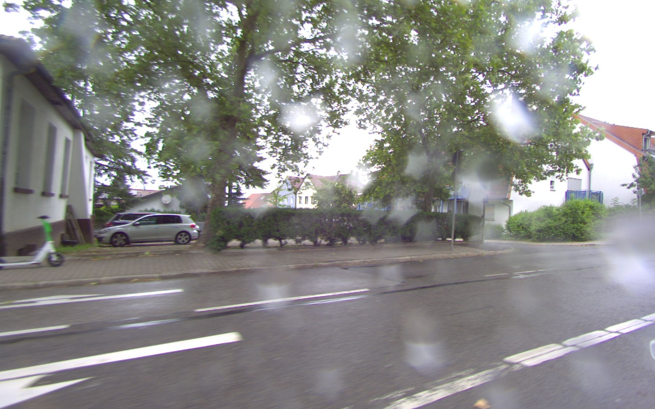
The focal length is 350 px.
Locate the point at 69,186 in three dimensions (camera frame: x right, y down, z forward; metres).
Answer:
(-12.14, -0.81, 16.41)

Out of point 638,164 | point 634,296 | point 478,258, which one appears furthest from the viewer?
point 638,164

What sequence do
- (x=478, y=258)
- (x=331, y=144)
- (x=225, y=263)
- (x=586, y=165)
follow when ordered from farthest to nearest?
(x=586, y=165)
(x=331, y=144)
(x=478, y=258)
(x=225, y=263)

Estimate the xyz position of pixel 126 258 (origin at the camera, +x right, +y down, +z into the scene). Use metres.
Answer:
(-5.05, 1.32, 8.76)

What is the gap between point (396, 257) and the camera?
10.7 meters

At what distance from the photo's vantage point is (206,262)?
865 centimetres

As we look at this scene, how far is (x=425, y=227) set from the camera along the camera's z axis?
1446 centimetres

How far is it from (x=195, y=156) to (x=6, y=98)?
4.57 meters

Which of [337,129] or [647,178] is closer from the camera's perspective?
[337,129]

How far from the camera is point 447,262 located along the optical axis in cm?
985

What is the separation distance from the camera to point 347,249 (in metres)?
11.5

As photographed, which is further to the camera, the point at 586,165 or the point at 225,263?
the point at 586,165

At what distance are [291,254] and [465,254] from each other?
589cm

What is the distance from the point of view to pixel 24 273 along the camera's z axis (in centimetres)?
707

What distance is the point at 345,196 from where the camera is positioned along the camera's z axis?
1061 inches

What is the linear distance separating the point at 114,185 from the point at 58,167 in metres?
16.5

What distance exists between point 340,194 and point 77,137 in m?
17.5

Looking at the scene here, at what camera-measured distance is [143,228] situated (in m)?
15.7

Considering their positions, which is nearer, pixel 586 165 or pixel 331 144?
pixel 331 144

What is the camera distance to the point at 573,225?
65.8 feet

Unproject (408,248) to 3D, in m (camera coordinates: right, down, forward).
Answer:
(2.86, 1.50, 12.15)

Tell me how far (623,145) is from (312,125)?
32693mm

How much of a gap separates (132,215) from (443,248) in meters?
13.4
